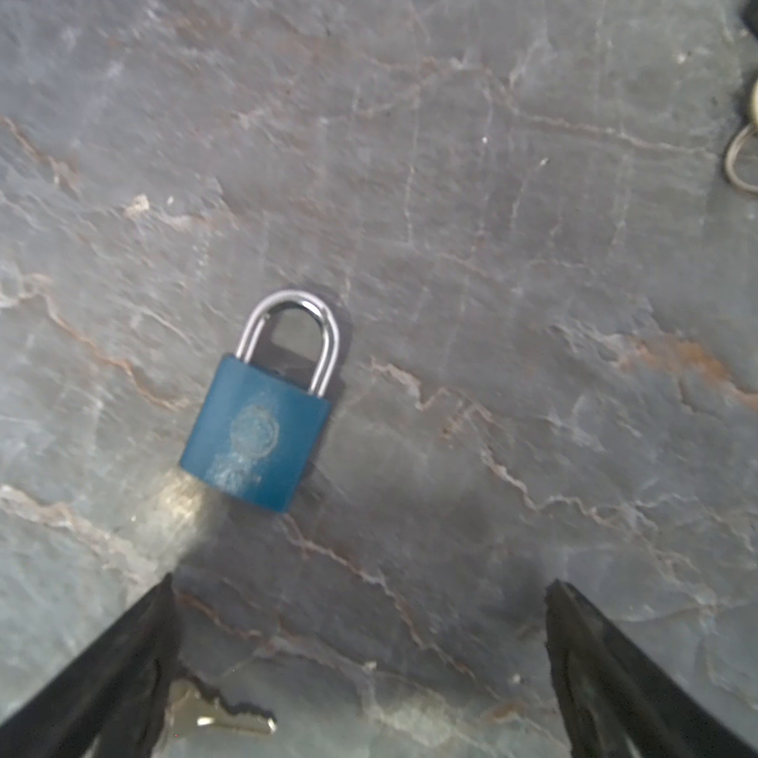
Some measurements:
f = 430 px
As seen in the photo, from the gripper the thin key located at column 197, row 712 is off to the left.
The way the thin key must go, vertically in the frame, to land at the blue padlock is up.
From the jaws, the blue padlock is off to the left as seen in the photo.
